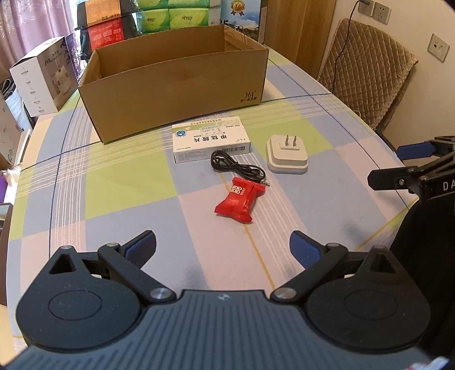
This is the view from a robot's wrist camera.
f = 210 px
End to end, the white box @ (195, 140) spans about 119 millimetres.
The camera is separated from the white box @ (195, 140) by 327 millimetres.
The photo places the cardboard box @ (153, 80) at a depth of 297 millimetres.
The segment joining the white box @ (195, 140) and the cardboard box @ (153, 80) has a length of 120 millimetres.
